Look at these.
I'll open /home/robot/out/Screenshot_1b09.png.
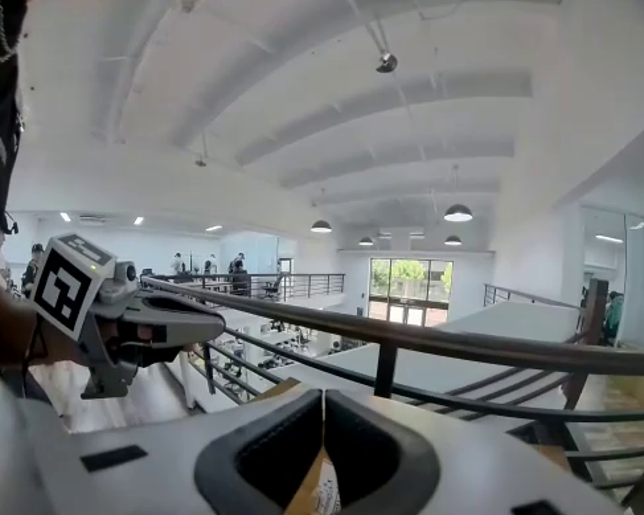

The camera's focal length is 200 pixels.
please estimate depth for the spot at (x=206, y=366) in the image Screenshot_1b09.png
roughly 1.35 m
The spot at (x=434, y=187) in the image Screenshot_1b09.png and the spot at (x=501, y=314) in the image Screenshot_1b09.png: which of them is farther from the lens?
the spot at (x=434, y=187) in the image Screenshot_1b09.png
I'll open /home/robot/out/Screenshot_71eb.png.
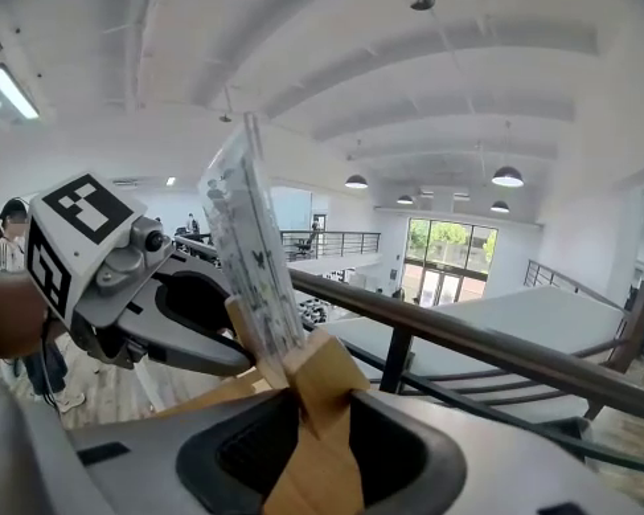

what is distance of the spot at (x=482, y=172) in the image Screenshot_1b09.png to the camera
roughly 3.74 m
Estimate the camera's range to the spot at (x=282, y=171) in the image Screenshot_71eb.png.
roughly 4.87 m
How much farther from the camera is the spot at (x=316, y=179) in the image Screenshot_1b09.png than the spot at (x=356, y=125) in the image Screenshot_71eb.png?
0.77 m
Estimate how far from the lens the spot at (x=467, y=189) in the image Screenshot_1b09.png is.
roughly 4.32 m
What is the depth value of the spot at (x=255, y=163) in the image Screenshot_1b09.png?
roughly 4.58 m
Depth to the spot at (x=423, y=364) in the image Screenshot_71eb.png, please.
roughly 1.88 m
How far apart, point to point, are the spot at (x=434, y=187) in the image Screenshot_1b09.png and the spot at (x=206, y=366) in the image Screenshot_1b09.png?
roughly 5.76 m
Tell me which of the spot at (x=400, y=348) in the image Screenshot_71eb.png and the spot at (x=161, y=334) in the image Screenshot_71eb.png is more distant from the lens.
the spot at (x=400, y=348) in the image Screenshot_71eb.png
